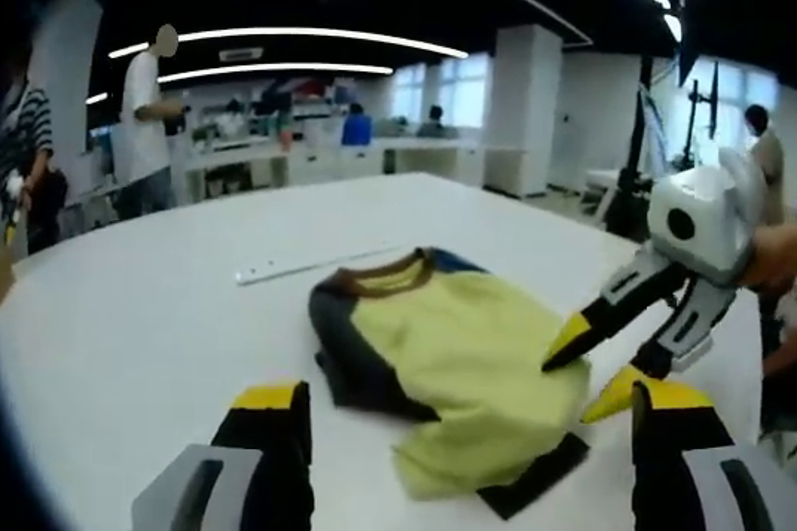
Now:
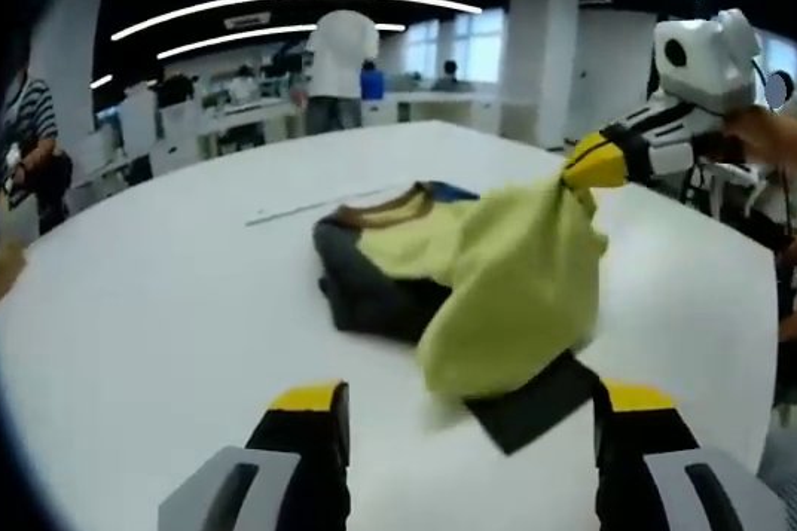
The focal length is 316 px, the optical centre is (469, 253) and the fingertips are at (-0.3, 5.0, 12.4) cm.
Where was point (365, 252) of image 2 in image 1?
[361, 325]
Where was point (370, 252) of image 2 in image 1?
[368, 325]
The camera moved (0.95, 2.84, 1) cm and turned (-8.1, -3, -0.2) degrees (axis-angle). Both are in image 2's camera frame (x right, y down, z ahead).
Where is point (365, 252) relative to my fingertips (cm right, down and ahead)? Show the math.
In image 1: (361, 325)
Lens distortion: too large to triangulate
Depth: about 30.7 cm
Right of the camera: about -10.5 cm
Down from the camera: about -0.1 cm
Offset = (right, down, depth) - fingertips = (-10.5, -0.1, 30.7) - (-0.3, 5.0, 12.4) = (-10.2, -5.1, 18.3) cm
Between the fingers? no
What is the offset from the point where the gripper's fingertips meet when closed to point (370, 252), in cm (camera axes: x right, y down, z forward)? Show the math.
In image 1: (368, 325)
Lens distortion: too large to triangulate
Depth: about 30.8 cm
Right of the camera: about -9.9 cm
Down from the camera: about -0.1 cm
Offset = (right, down, depth) - fingertips = (-9.9, -0.1, 30.8) - (-0.3, 5.0, 12.4) = (-9.6, -5.1, 18.4) cm
Between the fingers? no
